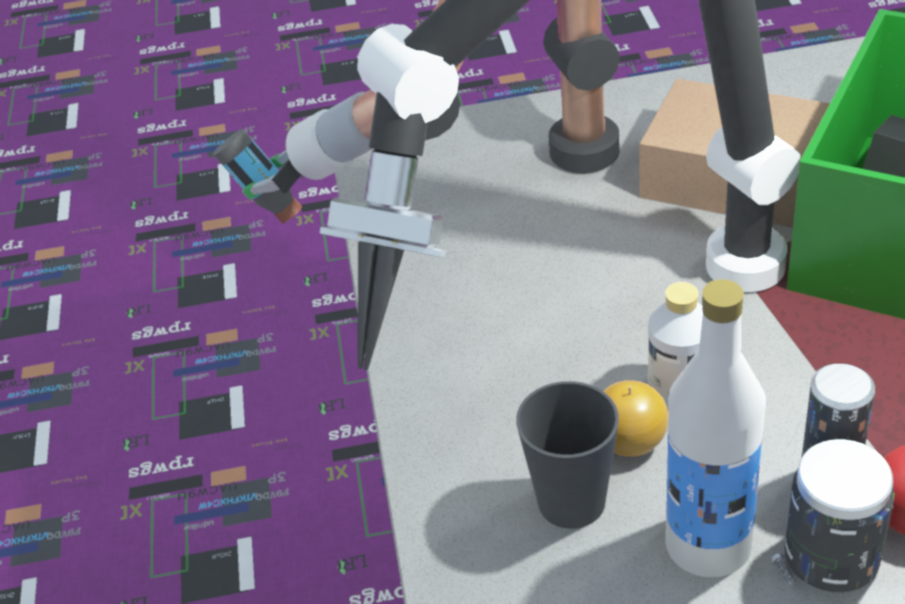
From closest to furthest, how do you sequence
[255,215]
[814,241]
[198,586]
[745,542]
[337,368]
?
[745,542] → [814,241] → [198,586] → [337,368] → [255,215]

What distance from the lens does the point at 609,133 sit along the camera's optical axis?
1588mm

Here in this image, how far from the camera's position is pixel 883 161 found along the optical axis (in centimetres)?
146.8

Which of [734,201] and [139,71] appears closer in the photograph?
[734,201]

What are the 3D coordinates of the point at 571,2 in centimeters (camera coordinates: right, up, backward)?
(13.1, 32.8, -145.4)

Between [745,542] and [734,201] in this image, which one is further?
[734,201]

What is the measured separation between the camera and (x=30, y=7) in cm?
358.0

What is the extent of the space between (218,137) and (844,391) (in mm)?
2155

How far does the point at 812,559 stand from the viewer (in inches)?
43.69

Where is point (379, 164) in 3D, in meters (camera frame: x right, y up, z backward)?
(-0.065, 0.121, -1.172)

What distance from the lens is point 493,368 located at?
1.367 m

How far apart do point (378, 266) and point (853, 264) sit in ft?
1.639

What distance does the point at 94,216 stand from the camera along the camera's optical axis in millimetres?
2864

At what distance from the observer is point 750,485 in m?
1.088

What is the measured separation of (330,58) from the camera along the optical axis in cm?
324.5

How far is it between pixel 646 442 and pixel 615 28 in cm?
215.5

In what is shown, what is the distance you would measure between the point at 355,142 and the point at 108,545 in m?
1.132
